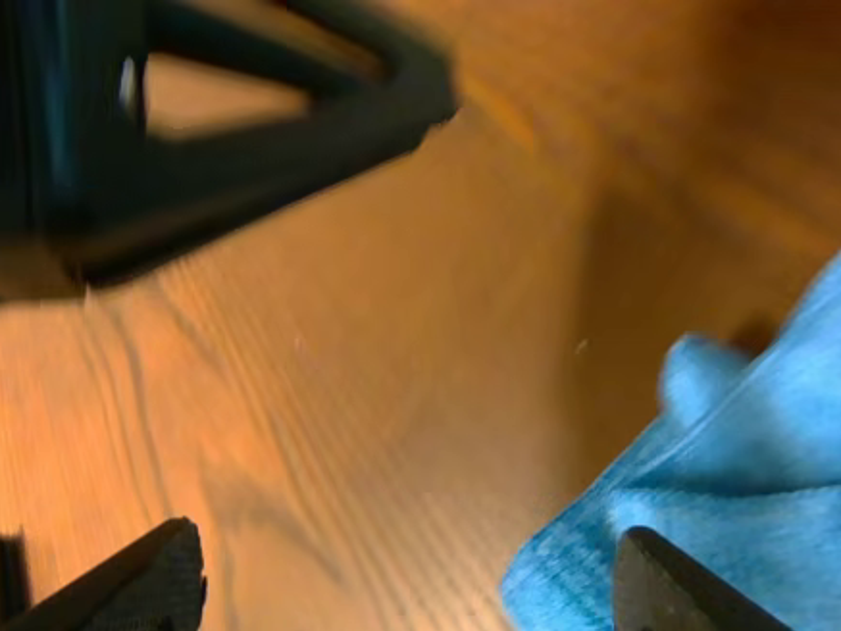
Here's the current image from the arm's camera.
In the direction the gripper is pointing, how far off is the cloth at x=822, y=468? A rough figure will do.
4 cm forward.
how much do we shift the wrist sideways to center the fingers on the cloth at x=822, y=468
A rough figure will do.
Estimate: 9 cm right.
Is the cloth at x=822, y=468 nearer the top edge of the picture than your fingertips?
Yes.
